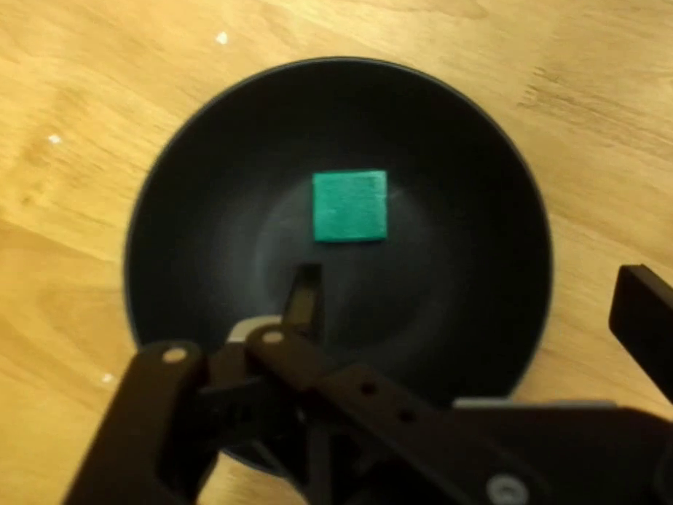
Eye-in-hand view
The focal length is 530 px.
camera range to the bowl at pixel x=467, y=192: 25.3 centimetres
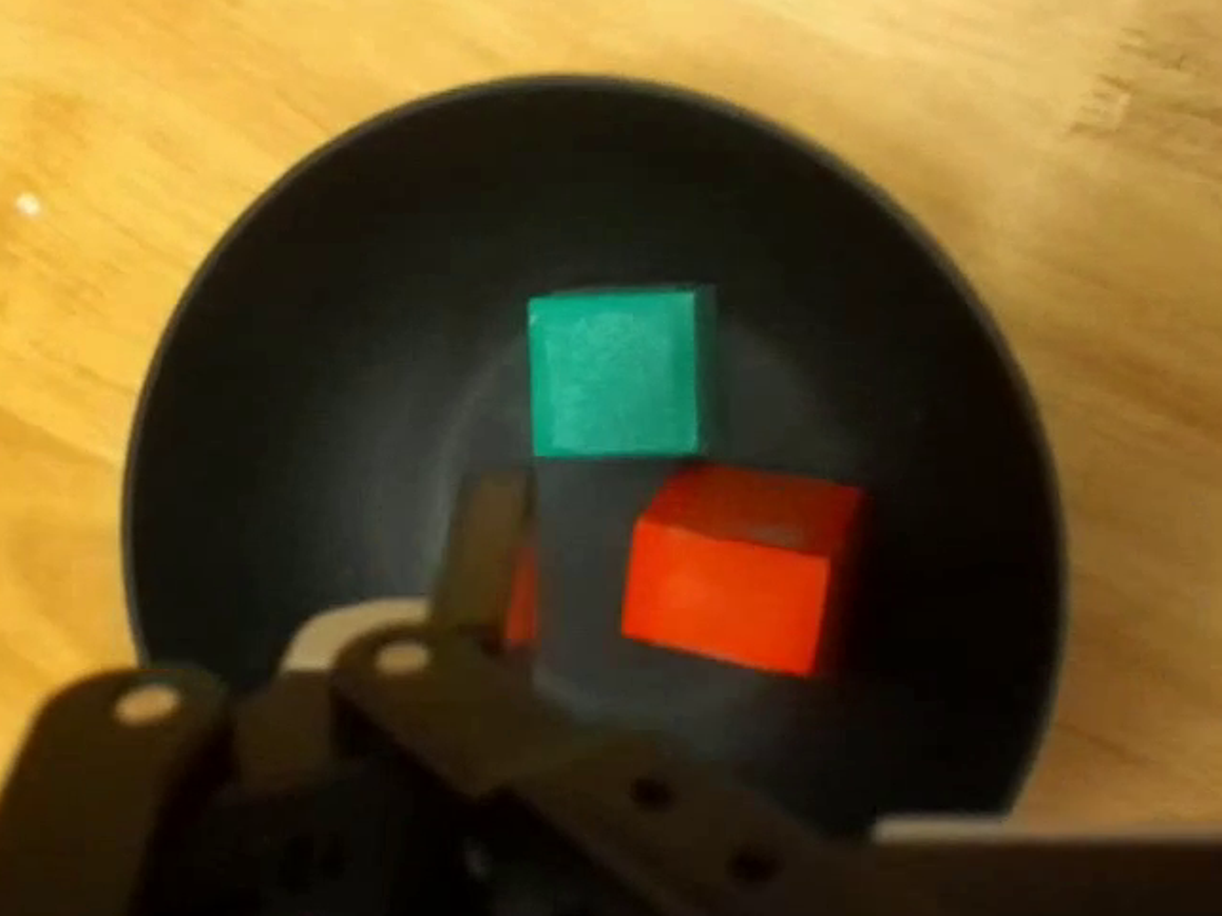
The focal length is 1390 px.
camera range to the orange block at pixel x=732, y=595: 25.6 centimetres
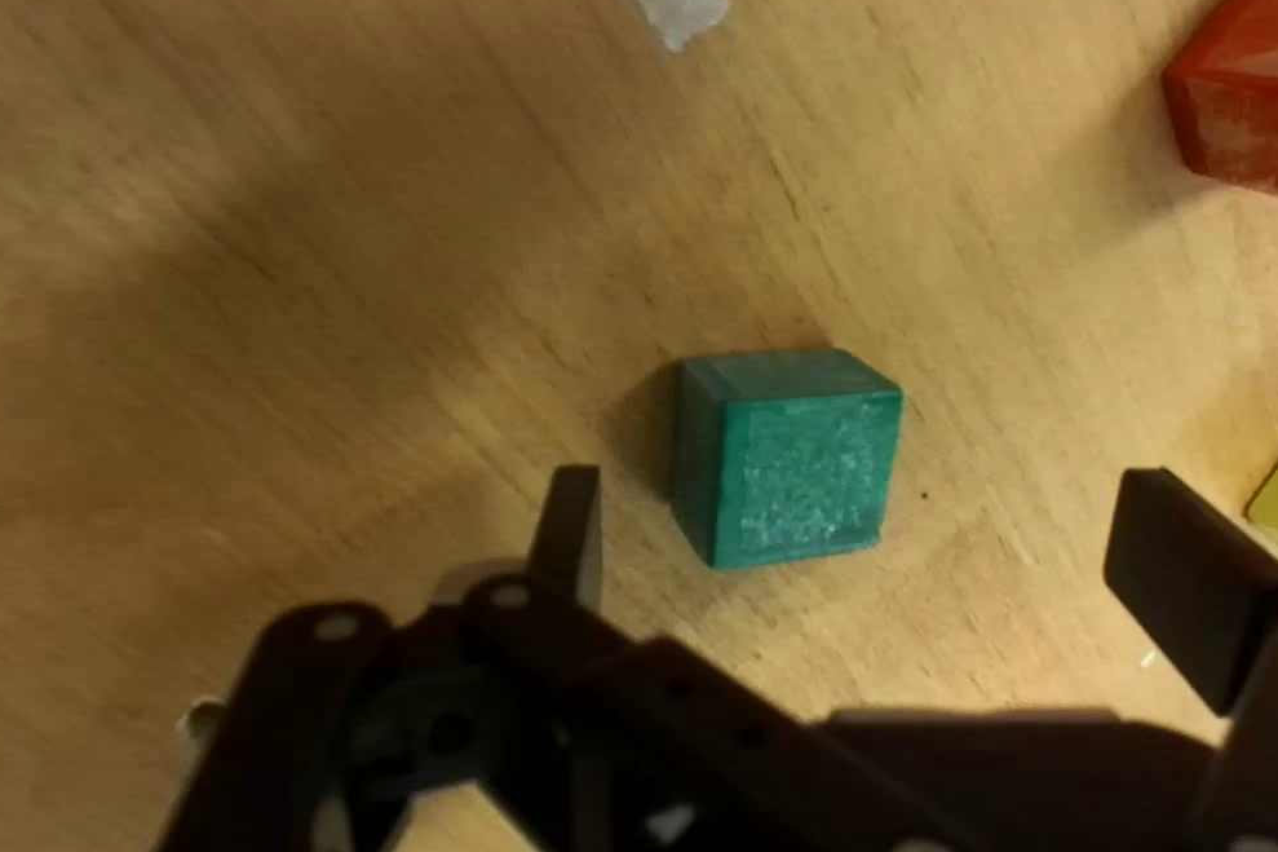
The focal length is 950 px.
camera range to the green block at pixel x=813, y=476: 16.5 centimetres
